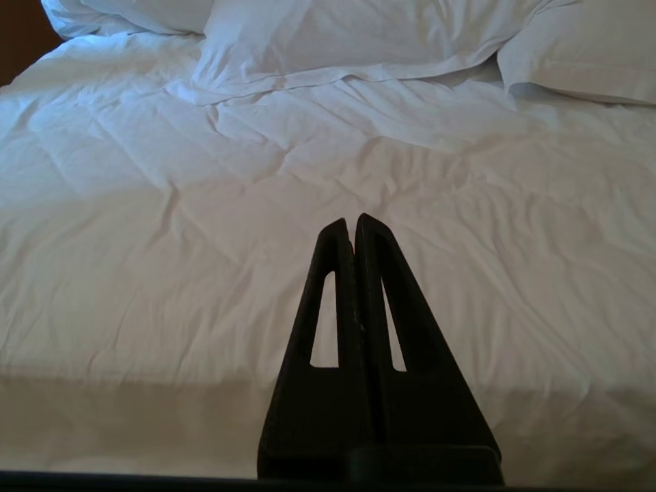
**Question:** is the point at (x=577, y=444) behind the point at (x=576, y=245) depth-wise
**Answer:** No

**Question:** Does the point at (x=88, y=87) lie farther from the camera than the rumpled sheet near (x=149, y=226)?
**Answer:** Yes

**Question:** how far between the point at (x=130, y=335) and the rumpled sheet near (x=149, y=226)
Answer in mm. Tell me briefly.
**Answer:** roughly 173 mm

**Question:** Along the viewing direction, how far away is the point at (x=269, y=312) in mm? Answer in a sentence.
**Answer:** That's 495 mm.

